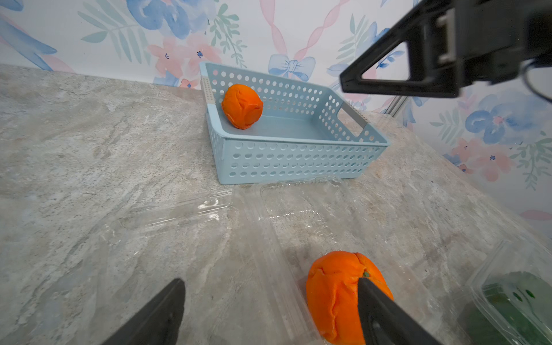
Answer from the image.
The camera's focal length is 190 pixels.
Range to the basket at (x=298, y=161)? A rough figure will do. 28 centimeters.
gripper has to go right for the basket? Answer yes or no. Yes.
